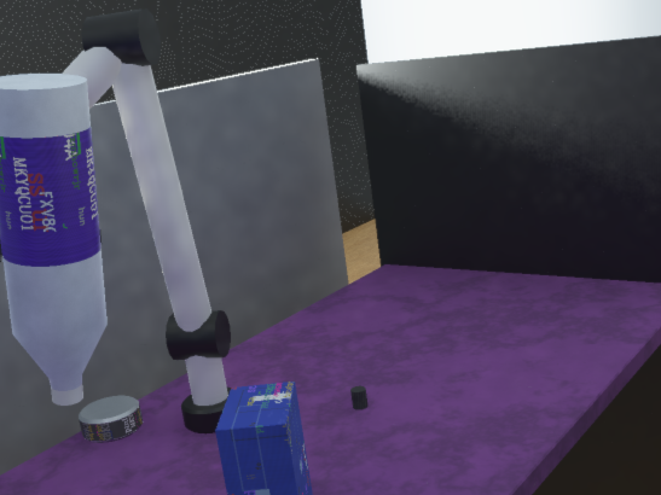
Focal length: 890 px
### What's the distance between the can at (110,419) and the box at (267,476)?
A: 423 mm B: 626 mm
A

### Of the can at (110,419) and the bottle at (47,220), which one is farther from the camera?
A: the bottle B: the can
B

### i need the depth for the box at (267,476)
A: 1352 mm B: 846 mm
B

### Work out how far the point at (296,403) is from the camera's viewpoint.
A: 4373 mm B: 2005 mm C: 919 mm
C

